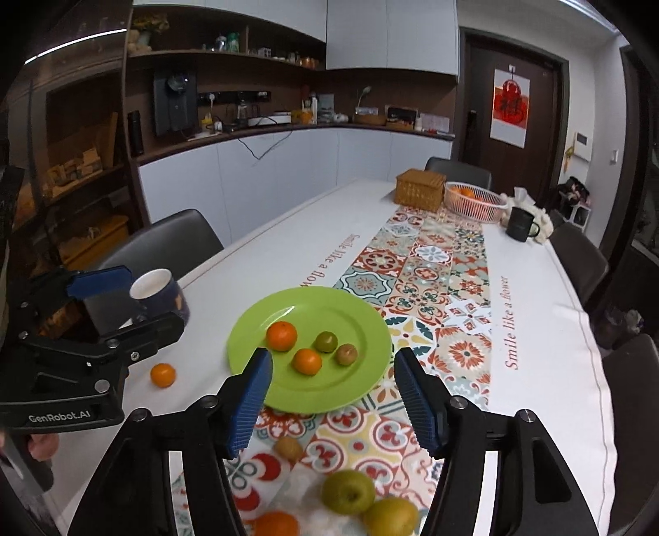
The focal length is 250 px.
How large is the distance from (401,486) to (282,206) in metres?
1.49

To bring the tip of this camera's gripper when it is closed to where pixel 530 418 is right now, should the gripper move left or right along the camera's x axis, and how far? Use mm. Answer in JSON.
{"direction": "right", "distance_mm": 69}

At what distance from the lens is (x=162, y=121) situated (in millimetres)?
871

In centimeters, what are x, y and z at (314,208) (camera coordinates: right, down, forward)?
(-6.1, -24.2, 78.5)

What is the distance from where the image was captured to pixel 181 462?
0.19 m

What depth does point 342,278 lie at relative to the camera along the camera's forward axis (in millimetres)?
478

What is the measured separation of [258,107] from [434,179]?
4.168 ft

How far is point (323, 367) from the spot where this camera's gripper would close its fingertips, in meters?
0.20

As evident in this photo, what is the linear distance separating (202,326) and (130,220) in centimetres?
89.1

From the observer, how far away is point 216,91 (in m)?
1.10

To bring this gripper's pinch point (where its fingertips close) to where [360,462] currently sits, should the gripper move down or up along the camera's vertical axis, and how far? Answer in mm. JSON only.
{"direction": "down", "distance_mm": 149}

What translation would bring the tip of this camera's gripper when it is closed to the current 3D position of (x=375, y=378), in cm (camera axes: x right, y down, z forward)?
(4.8, 7.4, 15.2)

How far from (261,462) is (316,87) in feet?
8.44

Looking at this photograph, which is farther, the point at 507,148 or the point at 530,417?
the point at 507,148

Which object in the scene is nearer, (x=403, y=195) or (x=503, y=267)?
(x=503, y=267)

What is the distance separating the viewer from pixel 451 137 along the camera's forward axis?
1497 millimetres

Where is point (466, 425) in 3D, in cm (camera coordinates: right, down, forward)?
(4.2, 4.5, 6.3)

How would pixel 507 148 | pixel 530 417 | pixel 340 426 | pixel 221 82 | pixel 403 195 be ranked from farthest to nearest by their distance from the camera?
pixel 507 148, pixel 221 82, pixel 403 195, pixel 340 426, pixel 530 417

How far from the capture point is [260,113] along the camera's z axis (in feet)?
4.50

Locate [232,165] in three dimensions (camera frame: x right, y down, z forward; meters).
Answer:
(-0.471, -0.555, 1.033)

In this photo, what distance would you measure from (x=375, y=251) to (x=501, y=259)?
346mm

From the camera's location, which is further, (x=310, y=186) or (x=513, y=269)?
(x=310, y=186)

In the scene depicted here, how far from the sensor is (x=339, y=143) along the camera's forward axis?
5.870 ft

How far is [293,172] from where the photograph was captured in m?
1.44

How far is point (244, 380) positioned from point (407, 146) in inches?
75.56

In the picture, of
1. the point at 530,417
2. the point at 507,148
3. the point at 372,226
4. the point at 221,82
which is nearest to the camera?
the point at 530,417

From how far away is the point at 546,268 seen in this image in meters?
0.54
